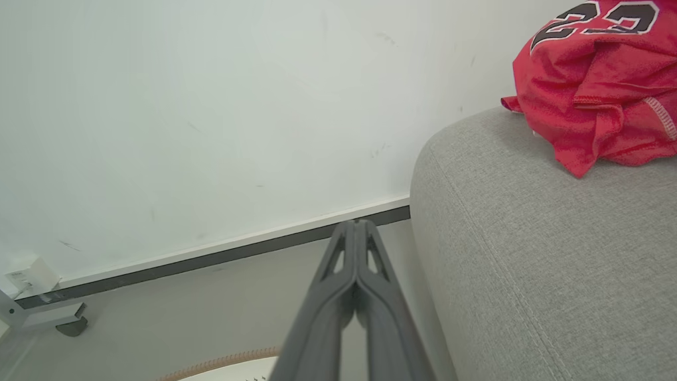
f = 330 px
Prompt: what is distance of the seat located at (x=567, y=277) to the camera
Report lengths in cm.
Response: 20.9 cm from the camera.

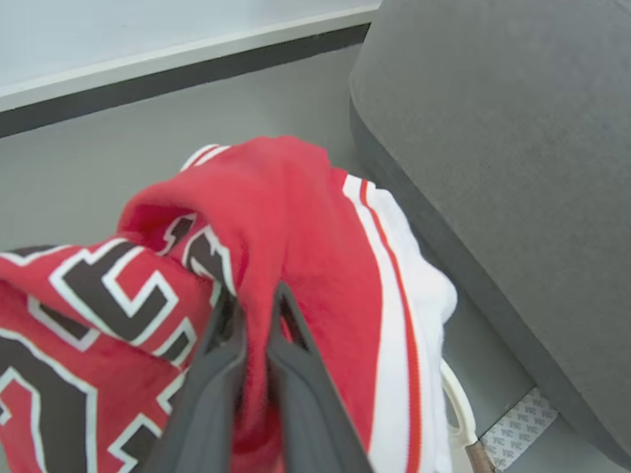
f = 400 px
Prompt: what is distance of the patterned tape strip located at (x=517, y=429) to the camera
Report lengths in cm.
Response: 48.6 cm from the camera.

